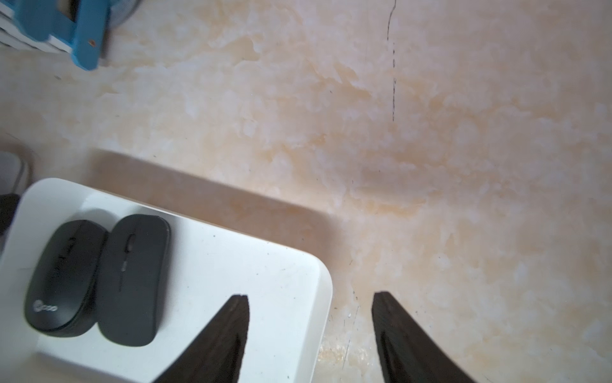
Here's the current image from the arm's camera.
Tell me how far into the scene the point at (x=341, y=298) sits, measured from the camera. Estimated at 21.3 centimetres.
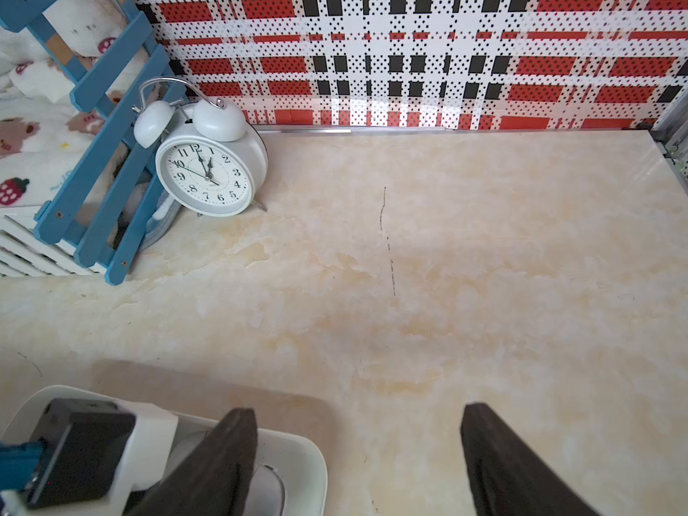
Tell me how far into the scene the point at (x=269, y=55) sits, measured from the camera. Estimated at 44.2 centimetres.
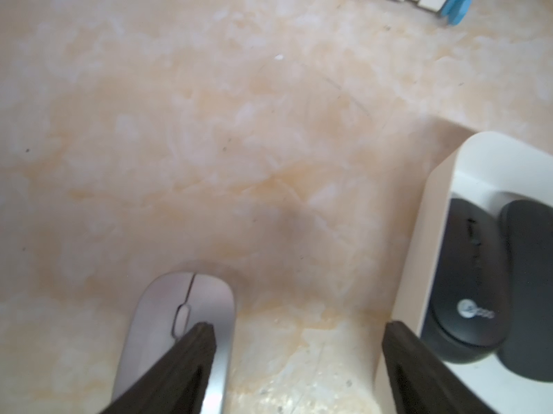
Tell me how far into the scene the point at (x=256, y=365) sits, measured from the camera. Estimated at 14.9 centimetres.
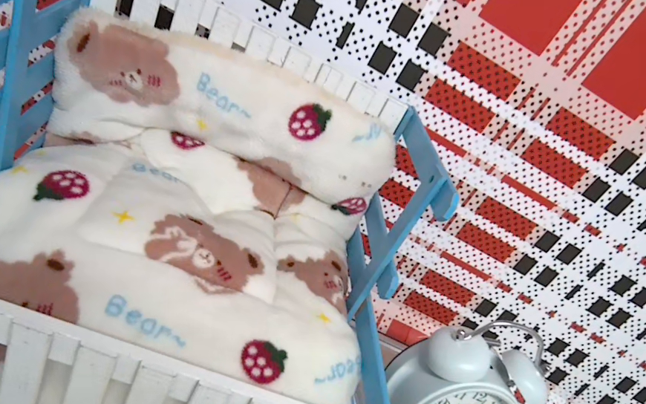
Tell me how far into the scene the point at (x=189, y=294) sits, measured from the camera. Estimated at 31.2 centimetres.
